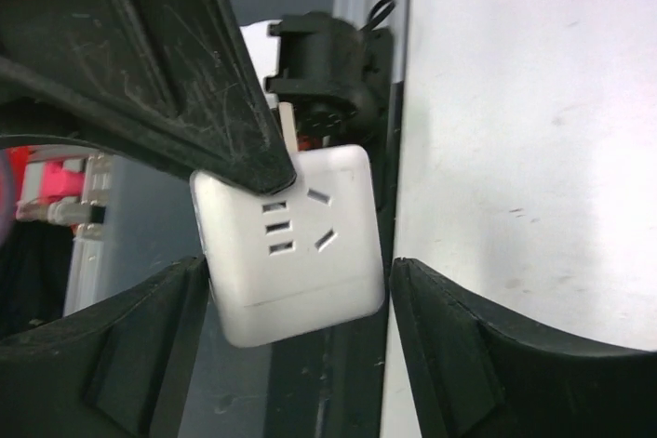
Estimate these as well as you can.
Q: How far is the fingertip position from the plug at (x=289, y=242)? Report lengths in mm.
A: 27
